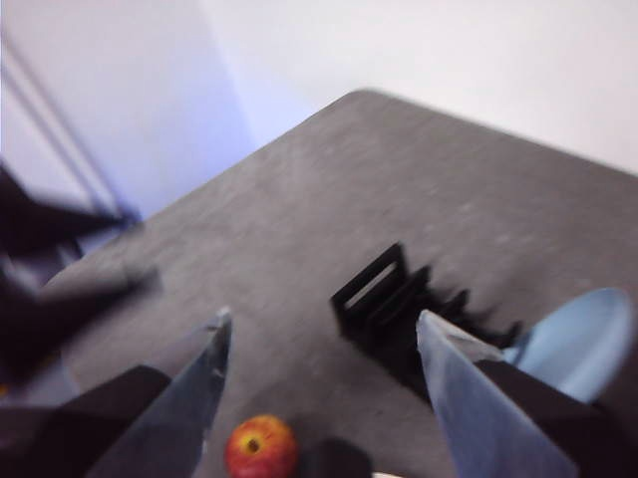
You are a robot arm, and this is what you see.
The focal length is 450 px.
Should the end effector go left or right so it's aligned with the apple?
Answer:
Left.
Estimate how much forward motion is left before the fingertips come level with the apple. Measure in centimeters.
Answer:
Around 21.4 centimeters.
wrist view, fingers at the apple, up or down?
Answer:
Down.
